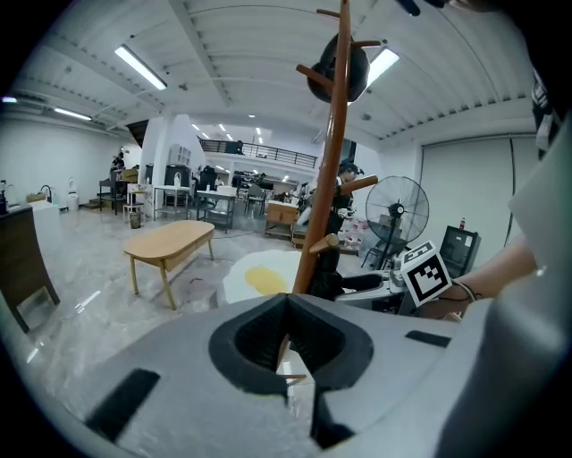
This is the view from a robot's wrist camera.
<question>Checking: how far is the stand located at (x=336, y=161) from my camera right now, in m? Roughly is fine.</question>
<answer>0.20 m from the camera.</answer>
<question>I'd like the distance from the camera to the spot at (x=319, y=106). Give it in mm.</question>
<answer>Depth: 2096 mm.</answer>
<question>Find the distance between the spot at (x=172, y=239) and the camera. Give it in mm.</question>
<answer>Approximately 902 mm.</answer>
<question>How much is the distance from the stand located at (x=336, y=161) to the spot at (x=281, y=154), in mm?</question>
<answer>5295 mm</answer>
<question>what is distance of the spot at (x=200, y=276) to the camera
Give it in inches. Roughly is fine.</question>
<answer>Roughly 47 in from the viewpoint.</answer>
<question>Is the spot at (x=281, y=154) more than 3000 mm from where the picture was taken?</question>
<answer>yes</answer>
